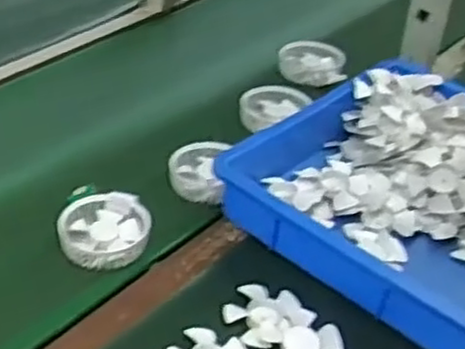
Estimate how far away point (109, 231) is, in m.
0.737
